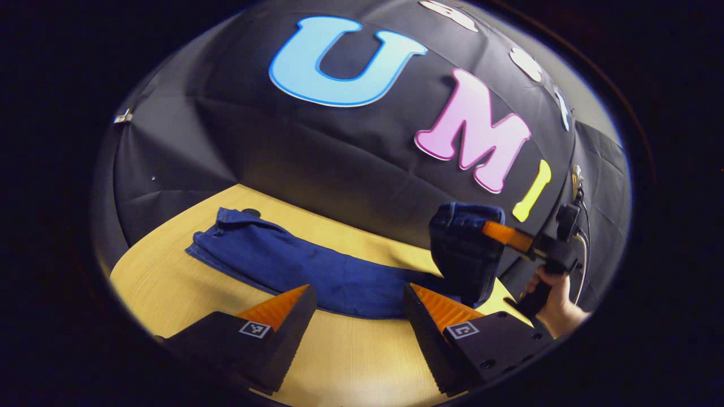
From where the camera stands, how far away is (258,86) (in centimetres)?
28.0

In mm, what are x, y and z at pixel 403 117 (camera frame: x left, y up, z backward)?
(-95, 228, -355)

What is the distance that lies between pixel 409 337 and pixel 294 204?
19.54 inches

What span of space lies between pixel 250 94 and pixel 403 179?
46.7cm

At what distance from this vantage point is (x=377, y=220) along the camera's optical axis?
55.3cm

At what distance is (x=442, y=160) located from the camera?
41.8cm

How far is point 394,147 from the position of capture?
401 millimetres

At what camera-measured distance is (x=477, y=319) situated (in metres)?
0.066

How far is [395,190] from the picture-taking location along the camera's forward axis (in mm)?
480

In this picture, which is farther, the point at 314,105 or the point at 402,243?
the point at 402,243

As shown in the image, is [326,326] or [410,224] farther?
[410,224]

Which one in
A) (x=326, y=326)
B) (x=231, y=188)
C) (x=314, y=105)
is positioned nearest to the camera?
(x=326, y=326)

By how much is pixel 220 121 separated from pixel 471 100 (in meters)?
0.663

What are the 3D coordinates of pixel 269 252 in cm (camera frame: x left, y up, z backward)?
(16.6, -9.4, -28.9)

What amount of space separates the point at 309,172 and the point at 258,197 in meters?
0.192

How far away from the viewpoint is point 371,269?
0.403 m

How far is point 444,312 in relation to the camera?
0.294 ft

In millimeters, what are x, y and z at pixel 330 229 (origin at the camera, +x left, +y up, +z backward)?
(89, -74, -507)

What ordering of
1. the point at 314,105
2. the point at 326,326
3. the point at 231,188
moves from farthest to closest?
the point at 231,188 → the point at 314,105 → the point at 326,326

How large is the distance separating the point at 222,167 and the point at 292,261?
40.9cm

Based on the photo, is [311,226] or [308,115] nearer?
[308,115]

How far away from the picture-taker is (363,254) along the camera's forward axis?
46.9cm
